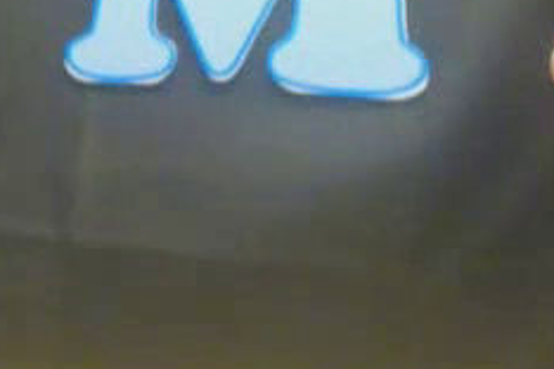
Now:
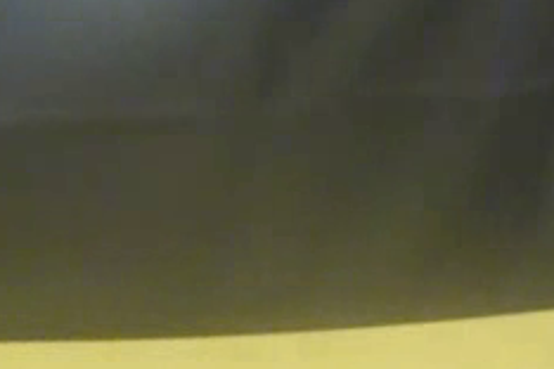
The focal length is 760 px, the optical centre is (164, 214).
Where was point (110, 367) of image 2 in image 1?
out of view
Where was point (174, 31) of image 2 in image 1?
[359, 194]
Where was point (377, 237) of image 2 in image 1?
out of view
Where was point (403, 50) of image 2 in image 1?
[540, 226]
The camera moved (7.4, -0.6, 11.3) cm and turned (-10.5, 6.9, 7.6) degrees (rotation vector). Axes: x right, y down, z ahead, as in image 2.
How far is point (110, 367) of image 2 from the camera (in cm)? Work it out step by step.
Same point in image 1: out of view, so can't triangulate
Depth: about 51.5 cm
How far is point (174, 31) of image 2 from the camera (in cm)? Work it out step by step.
Same point in image 1: (359, 194)
Lens distortion: too large to triangulate
Depth: about 54.2 cm
